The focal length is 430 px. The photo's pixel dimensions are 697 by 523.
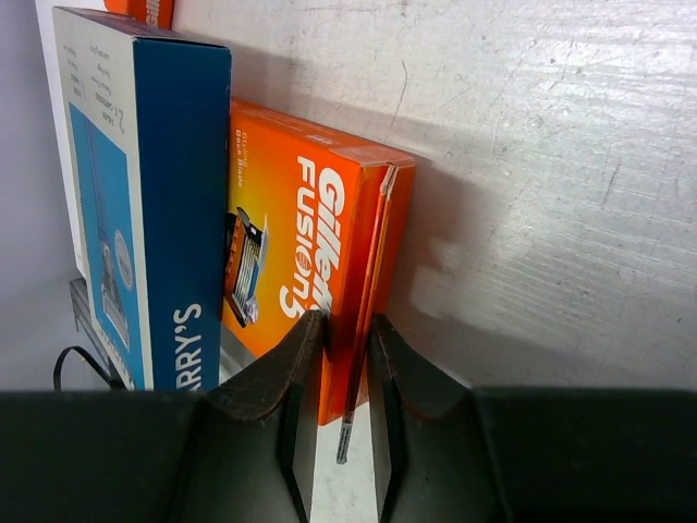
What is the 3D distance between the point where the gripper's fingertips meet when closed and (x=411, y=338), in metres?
0.027

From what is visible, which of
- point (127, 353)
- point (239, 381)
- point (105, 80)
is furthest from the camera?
point (127, 353)

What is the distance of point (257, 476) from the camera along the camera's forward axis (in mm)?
55

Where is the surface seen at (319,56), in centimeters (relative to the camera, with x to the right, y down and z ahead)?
(-1.0, -7.4, 15.6)

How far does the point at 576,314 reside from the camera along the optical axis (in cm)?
10.7

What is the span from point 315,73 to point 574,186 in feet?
0.335

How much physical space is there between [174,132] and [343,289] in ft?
0.261

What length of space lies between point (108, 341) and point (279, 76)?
0.179 m

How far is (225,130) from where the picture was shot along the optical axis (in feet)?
0.516

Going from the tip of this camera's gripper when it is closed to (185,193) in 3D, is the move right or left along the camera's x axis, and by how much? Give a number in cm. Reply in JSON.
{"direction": "left", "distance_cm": 5.7}

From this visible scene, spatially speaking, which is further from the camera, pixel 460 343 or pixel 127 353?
pixel 127 353

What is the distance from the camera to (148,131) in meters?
0.140

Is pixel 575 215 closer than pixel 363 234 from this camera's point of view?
Yes

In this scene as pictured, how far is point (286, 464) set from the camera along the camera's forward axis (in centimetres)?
6.0

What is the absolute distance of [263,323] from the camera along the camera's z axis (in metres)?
0.171

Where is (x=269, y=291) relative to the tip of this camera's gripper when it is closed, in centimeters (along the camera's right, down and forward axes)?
(-2.6, -0.7, 1.4)

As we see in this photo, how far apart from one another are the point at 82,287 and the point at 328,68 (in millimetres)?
620

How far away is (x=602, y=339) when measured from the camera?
0.338 feet

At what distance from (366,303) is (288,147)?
55mm

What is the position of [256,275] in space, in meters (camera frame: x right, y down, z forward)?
(-0.035, 0.006, 0.168)

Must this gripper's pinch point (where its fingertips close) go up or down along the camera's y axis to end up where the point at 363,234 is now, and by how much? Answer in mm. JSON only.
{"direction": "up", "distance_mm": 26}

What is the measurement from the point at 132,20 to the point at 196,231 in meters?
0.101

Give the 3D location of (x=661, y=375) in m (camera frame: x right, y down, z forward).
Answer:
(0.071, 0.026, 0.095)

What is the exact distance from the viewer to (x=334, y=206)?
0.124 m

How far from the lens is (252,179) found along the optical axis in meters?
0.156

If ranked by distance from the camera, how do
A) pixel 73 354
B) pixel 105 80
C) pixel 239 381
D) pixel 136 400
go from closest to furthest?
1. pixel 136 400
2. pixel 239 381
3. pixel 105 80
4. pixel 73 354
